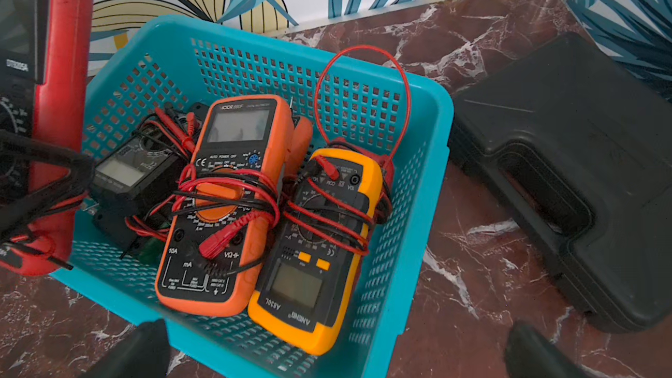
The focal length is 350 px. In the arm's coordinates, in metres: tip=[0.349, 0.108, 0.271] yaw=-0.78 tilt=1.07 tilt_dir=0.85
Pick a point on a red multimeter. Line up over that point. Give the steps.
Red multimeter: at (59, 60)
Going straight down, the gripper lands at: (355, 373)
Offset right in the picture ~ -0.172 m
Offset up in the picture ~ 0.144 m
Picture right, in the arm's axes = (cos(yaw), sin(yaw)) = (cos(-0.78), sin(-0.78)) = (0.711, -0.703)
Picture up, in the arm's axes = (-sin(yaw), cos(yaw)) = (0.703, 0.711)
Move = offset right * picture right + offset up * picture up = -0.172 * (0.711, -0.703) + 0.144 * (0.703, 0.711) = (-0.021, 0.223) m
Target = tip + move = (0.349, 0.108) + (-0.021, 0.223) = (0.328, 0.331) m
Distance to move = sqrt((-0.021)**2 + 0.223**2) = 0.224 m
Lined up before moving (within 0.02 m)? 0.224 >= 0.02, so no
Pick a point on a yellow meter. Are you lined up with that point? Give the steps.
Yellow meter: at (315, 253)
Going straight down, the gripper lands at: (355, 373)
Offset right in the picture ~ -0.029 m
Offset up in the picture ~ 0.072 m
Picture right, in the arm's axes = (cos(yaw), sin(yaw)) = (cos(-0.78), sin(-0.78)) = (0.711, -0.703)
Picture up, in the arm's axes = (-sin(yaw), cos(yaw)) = (0.703, 0.711)
Move = offset right * picture right + offset up * picture up = -0.029 * (0.711, -0.703) + 0.072 * (0.703, 0.711) = (0.030, 0.072) m
Target = tip + move = (0.349, 0.108) + (0.030, 0.072) = (0.379, 0.180) m
Distance to move = sqrt(0.030**2 + 0.072**2) = 0.078 m
Lined up (within 0.02 m)? 0.078 >= 0.02, so no
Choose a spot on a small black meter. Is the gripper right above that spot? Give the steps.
Small black meter: at (128, 172)
Going straight down, the gripper lands at: (355, 373)
Offset right in the picture ~ -0.210 m
Offset up in the picture ~ 0.148 m
Picture right, in the arm's axes = (cos(yaw), sin(yaw)) = (cos(-0.78), sin(-0.78)) = (0.711, -0.703)
Picture up, in the arm's axes = (-sin(yaw), cos(yaw)) = (0.703, 0.711)
Move = offset right * picture right + offset up * picture up = -0.210 * (0.711, -0.703) + 0.148 * (0.703, 0.711) = (-0.045, 0.253) m
Target = tip + move = (0.349, 0.108) + (-0.045, 0.253) = (0.304, 0.361) m
Distance to move = sqrt((-0.045)**2 + 0.253**2) = 0.257 m
Lined up (within 0.02 m)? 0.257 >= 0.02, so no
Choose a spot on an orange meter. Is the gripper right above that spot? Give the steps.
Orange meter: at (229, 205)
Going straight down, the gripper lands at: (355, 373)
Offset right in the picture ~ -0.094 m
Offset up in the picture ~ 0.100 m
Picture right, in the arm's axes = (cos(yaw), sin(yaw)) = (cos(-0.78), sin(-0.78)) = (0.711, -0.703)
Picture up, in the arm's axes = (-sin(yaw), cos(yaw)) = (0.703, 0.711)
Move = offset right * picture right + offset up * picture up = -0.094 * (0.711, -0.703) + 0.100 * (0.703, 0.711) = (0.003, 0.137) m
Target = tip + move = (0.349, 0.108) + (0.003, 0.137) = (0.352, 0.245) m
Distance to move = sqrt(0.003**2 + 0.137**2) = 0.137 m
Lined up (within 0.02 m)? 0.137 >= 0.02, so no
